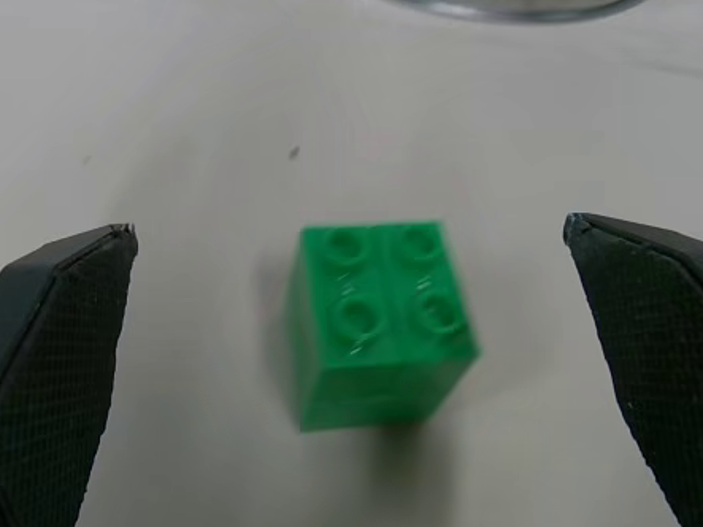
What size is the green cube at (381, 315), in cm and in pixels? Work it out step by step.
Real size ≈ 4.4 cm
Opposite edges: (376, 223), (388, 423)
Apparent size = √((388 − 376)² + (423 − 223)²) = 200 px
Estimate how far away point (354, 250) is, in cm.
12.7
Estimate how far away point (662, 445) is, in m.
0.077
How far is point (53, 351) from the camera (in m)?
0.069
